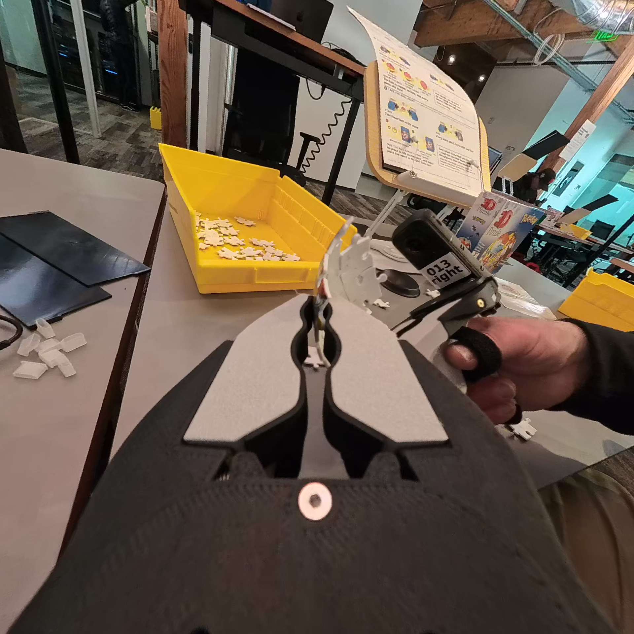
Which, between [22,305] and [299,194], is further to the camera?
[299,194]

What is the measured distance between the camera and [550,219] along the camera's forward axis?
322.3cm

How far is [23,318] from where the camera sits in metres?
0.24

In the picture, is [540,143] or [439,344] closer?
[439,344]

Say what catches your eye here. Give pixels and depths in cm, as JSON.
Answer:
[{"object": "grey table", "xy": [212, 329], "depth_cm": 28.6}, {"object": "stand", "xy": [374, 132], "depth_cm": 46.9}, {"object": "yellow bin", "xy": [223, 185], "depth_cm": 49.9}]

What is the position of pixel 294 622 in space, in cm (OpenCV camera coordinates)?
(-0.3, 4.2, 3.7)

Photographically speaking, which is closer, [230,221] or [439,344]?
[439,344]

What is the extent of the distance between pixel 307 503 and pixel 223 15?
1.87m

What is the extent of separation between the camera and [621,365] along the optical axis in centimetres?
21.3

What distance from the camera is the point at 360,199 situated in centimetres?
475.1

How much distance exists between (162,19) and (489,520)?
115.53 inches

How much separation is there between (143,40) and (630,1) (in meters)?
6.84

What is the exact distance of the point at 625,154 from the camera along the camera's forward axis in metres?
4.97

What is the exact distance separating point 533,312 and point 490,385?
1.836 feet

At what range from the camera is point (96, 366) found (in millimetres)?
226

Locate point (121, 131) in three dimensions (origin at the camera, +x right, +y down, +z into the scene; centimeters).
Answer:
(-262.3, -249.5, 357.3)

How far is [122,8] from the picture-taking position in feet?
12.64

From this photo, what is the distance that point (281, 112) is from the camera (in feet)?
6.32
